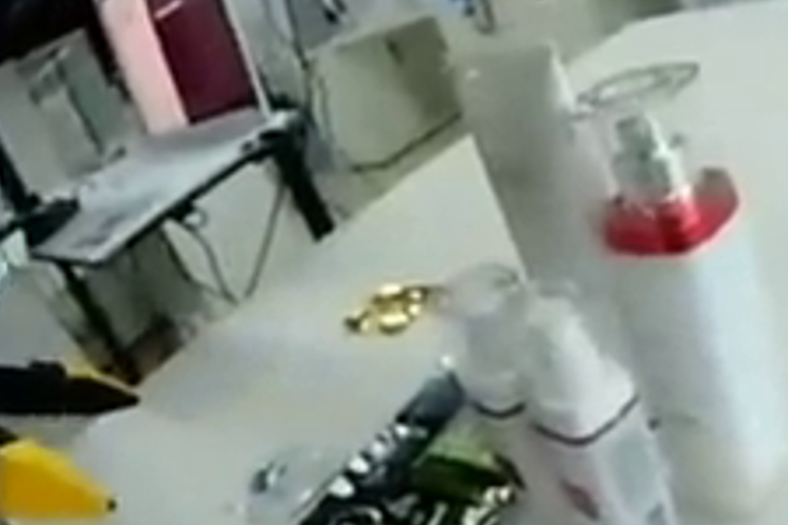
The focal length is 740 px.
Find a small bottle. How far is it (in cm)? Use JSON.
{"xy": [586, 411], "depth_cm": 21.4}
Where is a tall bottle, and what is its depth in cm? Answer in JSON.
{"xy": [674, 225], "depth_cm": 21.3}
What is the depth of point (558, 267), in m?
0.256
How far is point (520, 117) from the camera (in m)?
0.238
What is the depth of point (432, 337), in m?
0.485
